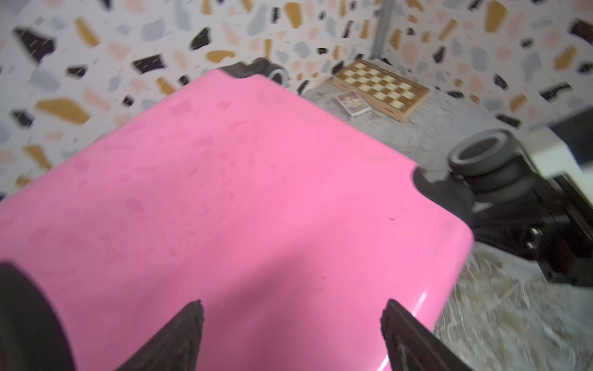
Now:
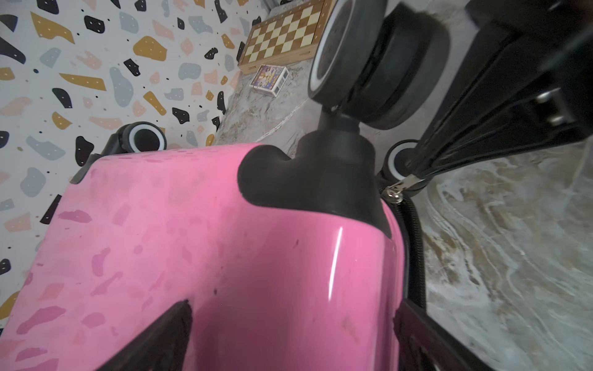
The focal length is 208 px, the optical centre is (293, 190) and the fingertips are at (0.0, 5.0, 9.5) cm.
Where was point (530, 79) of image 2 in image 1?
[535, 222]
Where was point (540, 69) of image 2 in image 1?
[542, 220]
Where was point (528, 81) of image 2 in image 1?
[534, 222]
